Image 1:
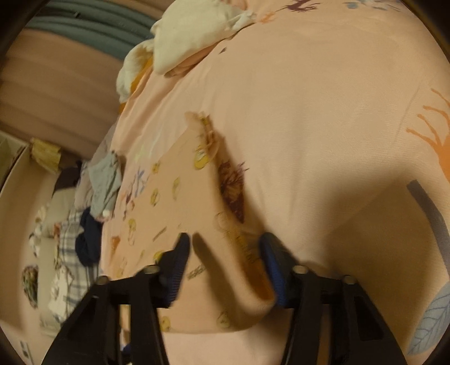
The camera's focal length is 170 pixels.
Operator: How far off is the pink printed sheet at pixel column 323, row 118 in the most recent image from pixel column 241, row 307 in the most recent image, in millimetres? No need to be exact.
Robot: 129 millimeters
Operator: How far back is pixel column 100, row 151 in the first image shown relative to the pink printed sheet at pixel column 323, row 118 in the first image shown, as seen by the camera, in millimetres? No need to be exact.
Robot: 913 millimeters
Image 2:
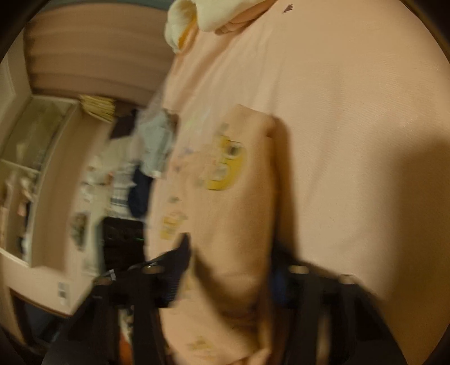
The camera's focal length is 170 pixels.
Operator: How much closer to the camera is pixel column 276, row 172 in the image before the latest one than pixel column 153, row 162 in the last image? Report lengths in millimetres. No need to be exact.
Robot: 526 millimeters
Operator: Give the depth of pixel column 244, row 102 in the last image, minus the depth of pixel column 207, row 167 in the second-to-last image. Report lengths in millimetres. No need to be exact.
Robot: 31 millimeters
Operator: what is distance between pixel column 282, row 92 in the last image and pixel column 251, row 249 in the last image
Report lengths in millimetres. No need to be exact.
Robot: 120 millimeters
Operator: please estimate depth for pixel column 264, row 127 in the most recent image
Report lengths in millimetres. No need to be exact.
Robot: 112 millimeters
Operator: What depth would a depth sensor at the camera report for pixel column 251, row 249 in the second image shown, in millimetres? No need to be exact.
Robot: 88 millimeters
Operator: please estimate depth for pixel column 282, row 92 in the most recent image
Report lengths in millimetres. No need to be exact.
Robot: 117 millimeters
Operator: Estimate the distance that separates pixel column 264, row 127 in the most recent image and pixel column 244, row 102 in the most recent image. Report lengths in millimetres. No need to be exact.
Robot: 81 millimeters
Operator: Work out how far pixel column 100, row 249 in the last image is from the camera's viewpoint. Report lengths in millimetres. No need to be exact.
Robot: 174 millimeters
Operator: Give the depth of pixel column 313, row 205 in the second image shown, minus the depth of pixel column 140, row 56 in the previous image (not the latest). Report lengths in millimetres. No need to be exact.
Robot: -400 millimeters
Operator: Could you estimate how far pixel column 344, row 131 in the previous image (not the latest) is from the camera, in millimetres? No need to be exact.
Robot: 83 millimeters
